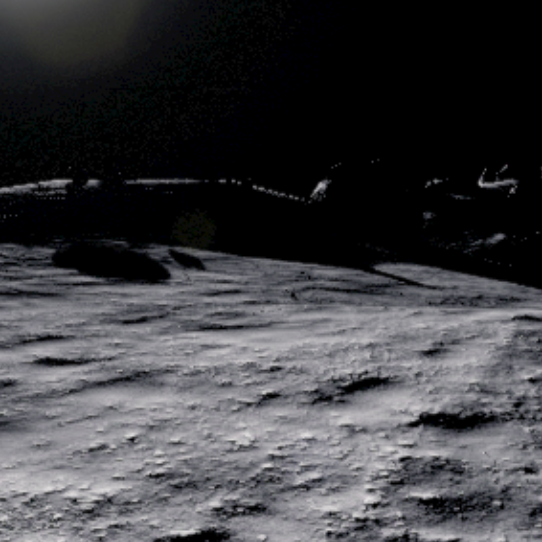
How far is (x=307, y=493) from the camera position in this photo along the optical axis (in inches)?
129

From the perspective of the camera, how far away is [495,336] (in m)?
6.95

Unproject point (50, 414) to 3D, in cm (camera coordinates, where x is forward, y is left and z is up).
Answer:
(471, 176, -116)

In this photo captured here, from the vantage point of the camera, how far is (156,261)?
13.8 metres

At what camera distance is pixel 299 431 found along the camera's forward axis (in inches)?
165

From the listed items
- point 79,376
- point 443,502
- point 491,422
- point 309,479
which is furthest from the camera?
point 79,376

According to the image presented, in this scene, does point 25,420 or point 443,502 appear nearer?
point 443,502

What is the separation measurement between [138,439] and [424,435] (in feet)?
6.40

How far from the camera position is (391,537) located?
2862mm

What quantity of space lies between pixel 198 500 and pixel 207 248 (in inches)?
527

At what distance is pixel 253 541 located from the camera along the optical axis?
281 cm

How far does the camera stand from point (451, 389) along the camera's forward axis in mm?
5053

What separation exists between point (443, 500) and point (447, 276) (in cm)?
1245

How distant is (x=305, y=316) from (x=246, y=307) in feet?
4.31

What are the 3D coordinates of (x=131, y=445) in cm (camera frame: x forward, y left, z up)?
(403, 95, -120)

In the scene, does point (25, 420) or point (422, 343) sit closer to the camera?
point (25, 420)

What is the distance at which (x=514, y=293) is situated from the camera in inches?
515

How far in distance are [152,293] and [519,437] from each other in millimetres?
7303

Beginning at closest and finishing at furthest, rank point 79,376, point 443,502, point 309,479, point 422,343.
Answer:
point 443,502 < point 309,479 < point 79,376 < point 422,343

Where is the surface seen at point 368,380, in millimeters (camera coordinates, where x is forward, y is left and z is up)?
(5396, -857, -991)

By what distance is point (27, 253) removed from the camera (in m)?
14.0

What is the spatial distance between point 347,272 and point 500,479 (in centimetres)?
1041

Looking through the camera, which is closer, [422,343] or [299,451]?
[299,451]
